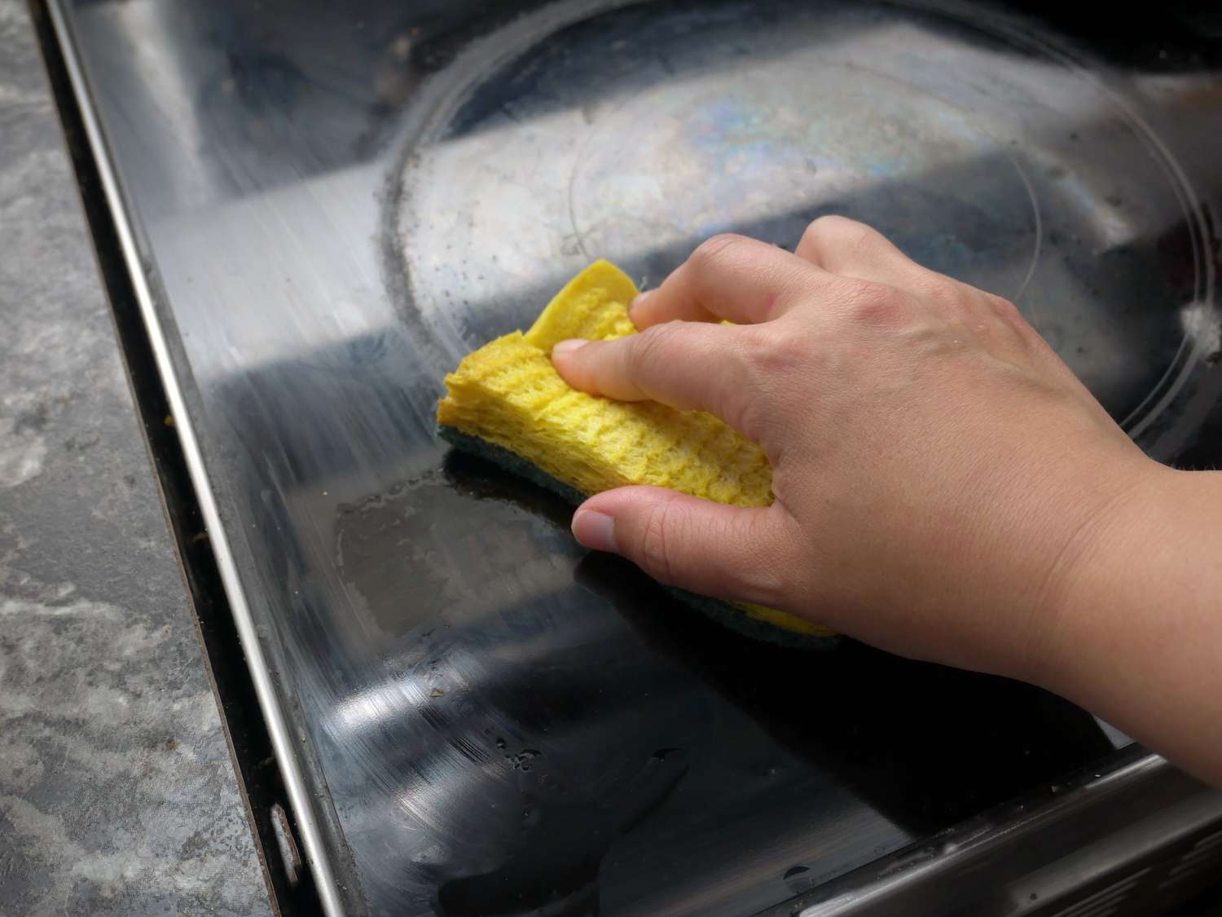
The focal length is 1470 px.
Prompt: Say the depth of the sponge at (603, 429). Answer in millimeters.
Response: From where the picture was taken, the sponge at (603, 429) is about 345 millimeters away.

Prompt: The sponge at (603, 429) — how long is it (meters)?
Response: In real life, the sponge at (603, 429) is about 0.105 meters long.

